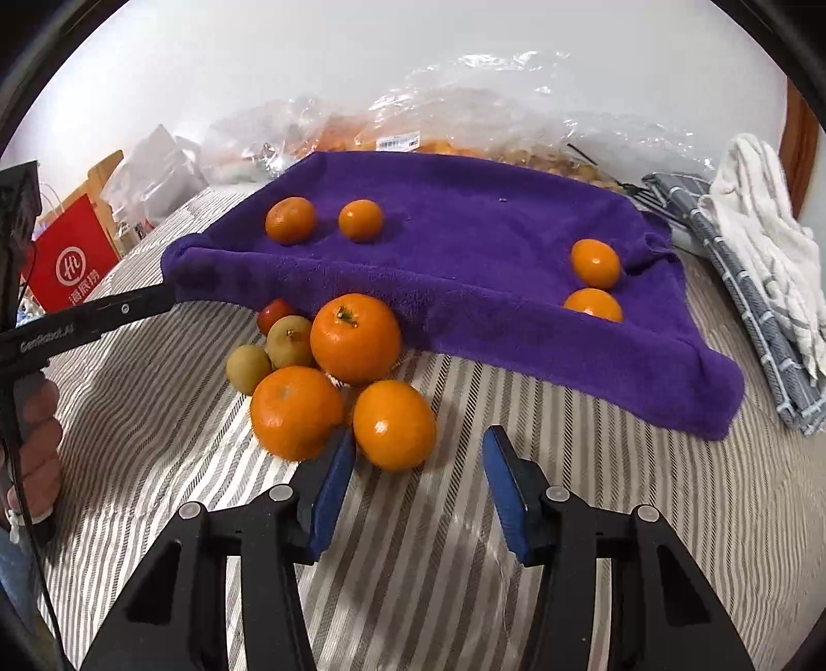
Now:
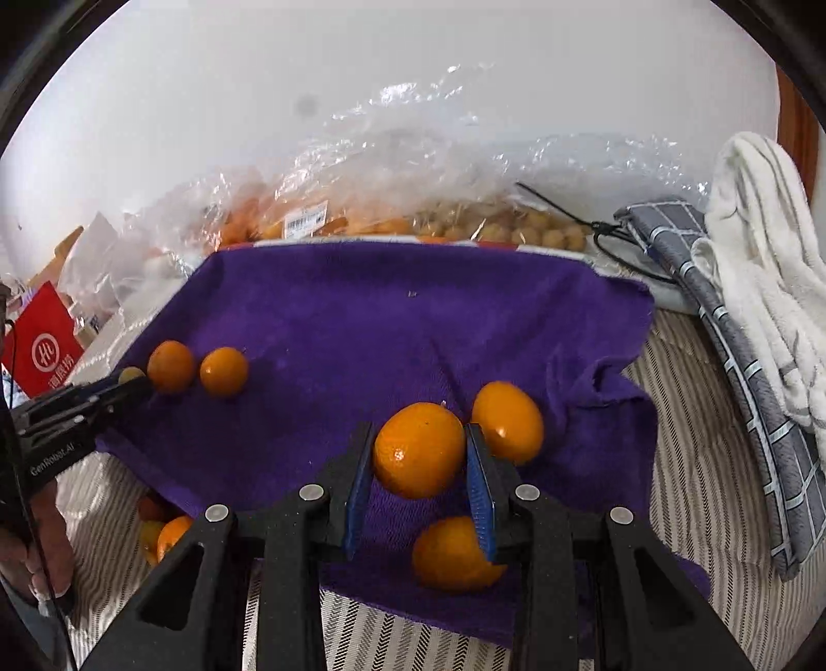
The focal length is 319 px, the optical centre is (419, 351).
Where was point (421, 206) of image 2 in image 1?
[497, 147]
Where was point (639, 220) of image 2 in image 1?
[661, 182]
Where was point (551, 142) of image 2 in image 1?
[603, 116]
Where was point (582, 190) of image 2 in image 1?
[620, 155]
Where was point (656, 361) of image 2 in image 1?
hidden
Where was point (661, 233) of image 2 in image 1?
[677, 190]
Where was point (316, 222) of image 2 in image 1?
[409, 145]
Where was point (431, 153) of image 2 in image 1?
[507, 109]
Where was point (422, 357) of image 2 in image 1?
[522, 232]
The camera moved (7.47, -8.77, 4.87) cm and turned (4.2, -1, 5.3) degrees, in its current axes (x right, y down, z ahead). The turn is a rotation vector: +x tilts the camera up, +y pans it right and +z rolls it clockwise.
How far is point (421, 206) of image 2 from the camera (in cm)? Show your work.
Same point in image 1: (497, 147)
Lens distortion: too large to triangulate
Depth ≈ 26.6 cm
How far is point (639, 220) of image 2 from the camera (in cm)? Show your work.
Same point in image 1: (661, 182)
Lens distortion: too large to triangulate
Depth ≈ 20.1 cm
